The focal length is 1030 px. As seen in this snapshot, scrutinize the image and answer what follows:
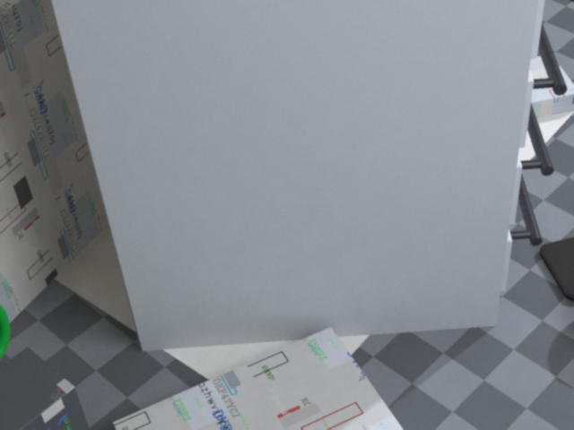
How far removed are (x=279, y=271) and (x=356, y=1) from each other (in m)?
0.27

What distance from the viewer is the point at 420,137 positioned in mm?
762

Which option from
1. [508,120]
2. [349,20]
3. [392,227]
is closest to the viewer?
[349,20]

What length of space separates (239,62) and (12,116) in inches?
10.05

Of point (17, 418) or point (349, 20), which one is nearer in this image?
point (349, 20)

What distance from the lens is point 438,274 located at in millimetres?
871

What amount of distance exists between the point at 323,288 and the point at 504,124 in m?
0.22

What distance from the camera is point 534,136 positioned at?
2.911ft

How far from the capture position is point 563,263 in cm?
95.9

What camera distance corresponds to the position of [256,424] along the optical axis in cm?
83.9

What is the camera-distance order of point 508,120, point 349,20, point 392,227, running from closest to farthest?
point 349,20, point 508,120, point 392,227

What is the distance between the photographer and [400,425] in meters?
0.83

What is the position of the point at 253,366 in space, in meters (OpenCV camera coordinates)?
(-0.029, 0.130, 0.880)

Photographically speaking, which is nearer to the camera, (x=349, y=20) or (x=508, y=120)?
(x=349, y=20)

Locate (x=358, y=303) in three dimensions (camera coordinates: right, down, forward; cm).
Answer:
(6.2, 7.7, 89.2)

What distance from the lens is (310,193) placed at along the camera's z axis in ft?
2.62

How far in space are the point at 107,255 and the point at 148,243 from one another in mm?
197

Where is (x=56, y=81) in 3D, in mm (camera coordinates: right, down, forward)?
(-202, -117, 900)

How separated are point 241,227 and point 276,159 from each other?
77mm

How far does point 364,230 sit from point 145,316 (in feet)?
0.69

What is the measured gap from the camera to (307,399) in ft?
2.80

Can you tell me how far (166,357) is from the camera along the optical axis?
0.92 m

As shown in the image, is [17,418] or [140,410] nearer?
[17,418]
